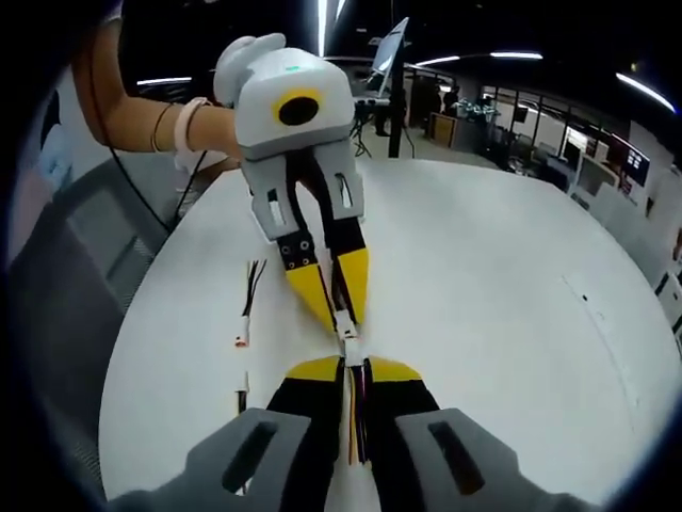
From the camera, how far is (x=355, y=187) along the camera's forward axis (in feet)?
0.491

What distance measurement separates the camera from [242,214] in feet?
0.994

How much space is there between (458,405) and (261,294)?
18.7 cm

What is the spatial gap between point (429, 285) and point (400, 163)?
391mm

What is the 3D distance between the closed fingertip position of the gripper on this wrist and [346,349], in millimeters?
12

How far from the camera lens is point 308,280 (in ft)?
0.451

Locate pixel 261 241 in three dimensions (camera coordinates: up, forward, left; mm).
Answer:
(21, 254, 104)

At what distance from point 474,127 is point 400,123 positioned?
4292 millimetres

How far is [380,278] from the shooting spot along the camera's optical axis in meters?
0.212

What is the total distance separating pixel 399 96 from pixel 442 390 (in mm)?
646

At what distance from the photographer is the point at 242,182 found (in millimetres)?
404

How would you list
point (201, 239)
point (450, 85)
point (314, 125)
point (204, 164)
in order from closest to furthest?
1. point (314, 125)
2. point (201, 239)
3. point (204, 164)
4. point (450, 85)

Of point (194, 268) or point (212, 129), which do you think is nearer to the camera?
point (212, 129)

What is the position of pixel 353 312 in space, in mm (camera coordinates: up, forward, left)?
(-35, 145, -3)

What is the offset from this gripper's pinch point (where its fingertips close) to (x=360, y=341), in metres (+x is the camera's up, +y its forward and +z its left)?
(-0.007, 0.034, 0.002)

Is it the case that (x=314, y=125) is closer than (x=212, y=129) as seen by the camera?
Yes

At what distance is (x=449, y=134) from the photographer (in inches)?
142.83

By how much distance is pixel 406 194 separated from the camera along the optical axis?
357 millimetres

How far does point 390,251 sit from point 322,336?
0.123m

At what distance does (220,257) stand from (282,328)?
0.128 m

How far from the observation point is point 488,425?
0.336 ft

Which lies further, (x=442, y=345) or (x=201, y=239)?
(x=201, y=239)

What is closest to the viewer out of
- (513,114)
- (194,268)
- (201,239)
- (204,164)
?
(194,268)

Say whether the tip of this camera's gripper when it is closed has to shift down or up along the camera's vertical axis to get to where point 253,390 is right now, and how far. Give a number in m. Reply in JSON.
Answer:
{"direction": "down", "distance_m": 0.036}

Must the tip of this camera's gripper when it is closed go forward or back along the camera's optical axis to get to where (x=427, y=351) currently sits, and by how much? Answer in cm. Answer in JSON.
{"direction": "forward", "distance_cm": 2.6}

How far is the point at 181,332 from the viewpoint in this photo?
15.4cm

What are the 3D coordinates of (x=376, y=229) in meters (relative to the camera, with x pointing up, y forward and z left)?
(0.036, 0.274, -0.035)
